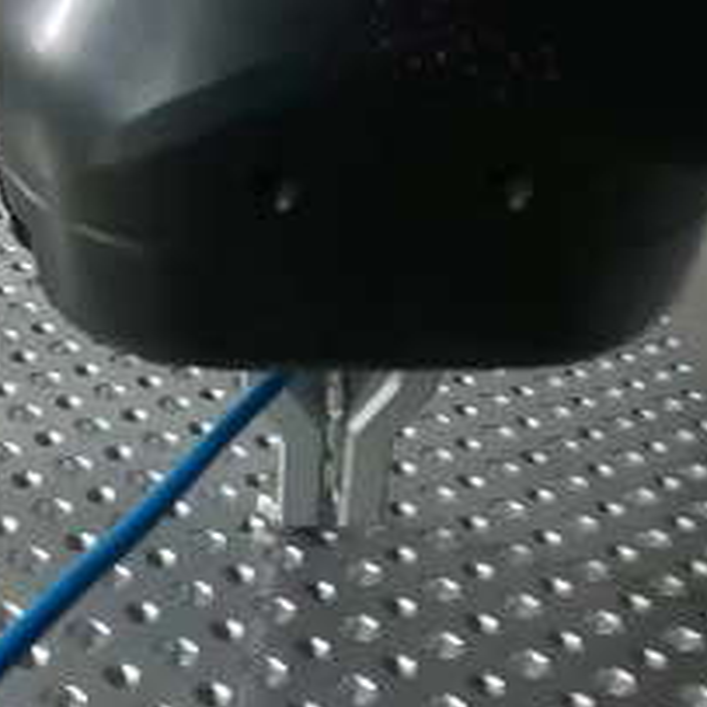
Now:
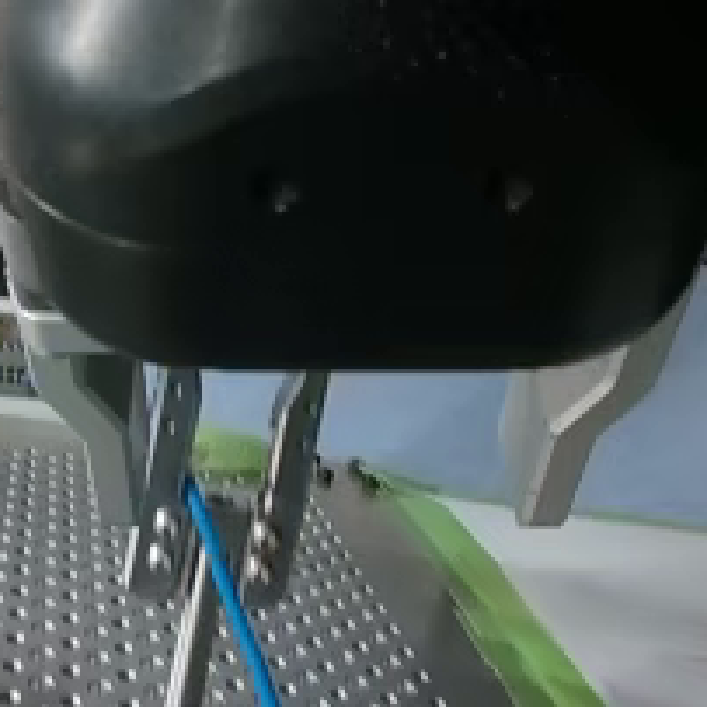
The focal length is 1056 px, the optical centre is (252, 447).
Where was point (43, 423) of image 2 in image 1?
hidden
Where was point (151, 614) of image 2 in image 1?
hidden
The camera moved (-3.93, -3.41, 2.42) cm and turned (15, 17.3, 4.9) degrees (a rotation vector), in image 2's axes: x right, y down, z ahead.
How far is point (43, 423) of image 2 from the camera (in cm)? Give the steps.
In image 1: hidden, so can't triangulate
Depth by eye ≈ 65.5 cm
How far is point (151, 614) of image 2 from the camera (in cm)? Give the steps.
In image 1: hidden, so can't triangulate
Depth by eye ≈ 43.1 cm
